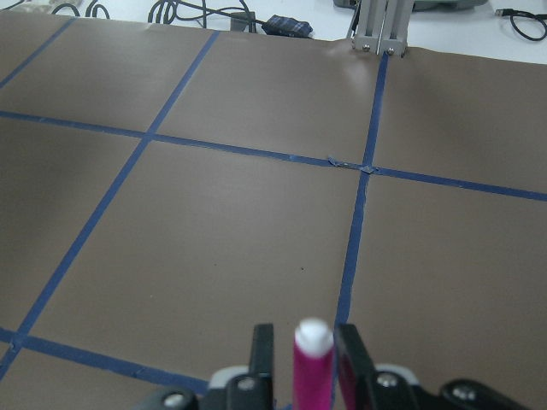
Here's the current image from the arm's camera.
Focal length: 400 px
<question>What translation of the gripper, in its own frame, lands the fingertips on the pink pen?</question>
<answer>right 0.003 meters, up 0.005 meters, back 0.005 meters</answer>
